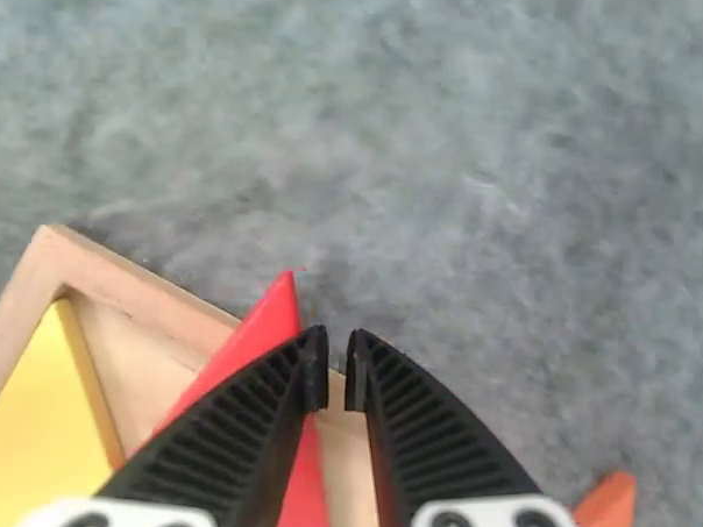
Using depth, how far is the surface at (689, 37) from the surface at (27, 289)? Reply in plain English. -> Close to 7.2 inches.
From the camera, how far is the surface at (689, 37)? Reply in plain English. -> Depth: 5.6 inches.
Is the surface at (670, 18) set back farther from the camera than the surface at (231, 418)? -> Yes
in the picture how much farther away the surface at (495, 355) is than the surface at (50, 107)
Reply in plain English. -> It's 0.9 inches deeper.
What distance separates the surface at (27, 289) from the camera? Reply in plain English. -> It's roughly 4.9 inches from the lens.
